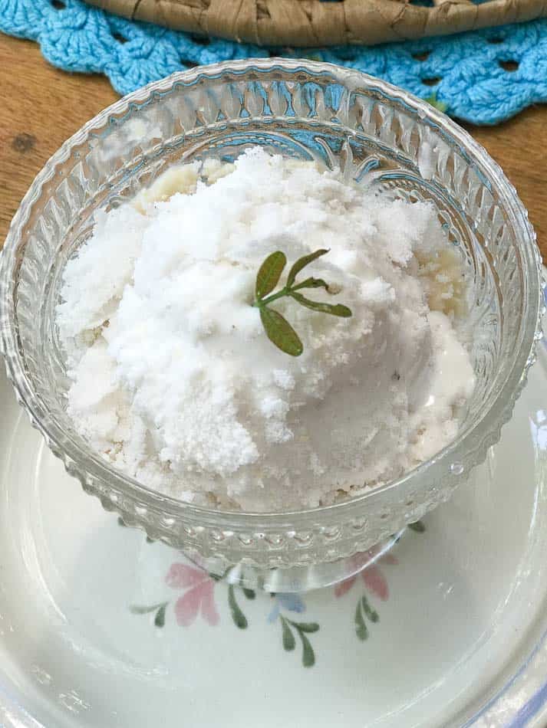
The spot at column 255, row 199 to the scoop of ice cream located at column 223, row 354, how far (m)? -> Straight line: 0.041 m.
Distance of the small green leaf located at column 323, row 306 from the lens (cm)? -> Close to 23.4 cm.
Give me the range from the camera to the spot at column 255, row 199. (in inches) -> I'd estimate 10.4 in.
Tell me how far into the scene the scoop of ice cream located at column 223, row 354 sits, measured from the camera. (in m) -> The depth is 0.245 m.
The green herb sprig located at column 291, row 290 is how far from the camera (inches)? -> Roughly 9.3 in from the viewpoint.
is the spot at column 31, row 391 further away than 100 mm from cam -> Yes.
